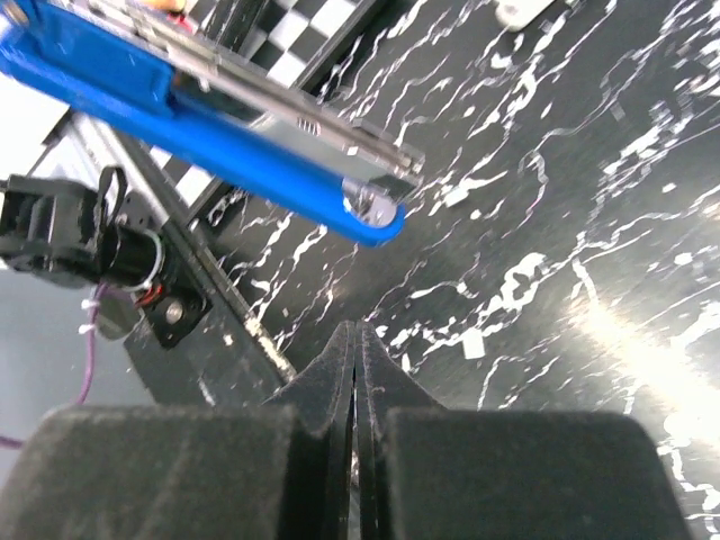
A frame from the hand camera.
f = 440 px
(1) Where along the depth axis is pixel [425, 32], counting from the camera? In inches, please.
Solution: Approx. 15.7 in
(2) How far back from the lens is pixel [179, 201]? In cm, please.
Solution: Approx. 45.7 cm
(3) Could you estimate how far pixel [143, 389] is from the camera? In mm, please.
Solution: Approx. 443 mm
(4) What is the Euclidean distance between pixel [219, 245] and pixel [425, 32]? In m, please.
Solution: Approx. 0.281 m
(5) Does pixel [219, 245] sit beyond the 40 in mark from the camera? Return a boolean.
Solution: False
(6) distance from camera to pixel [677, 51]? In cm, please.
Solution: Approx. 30.5 cm
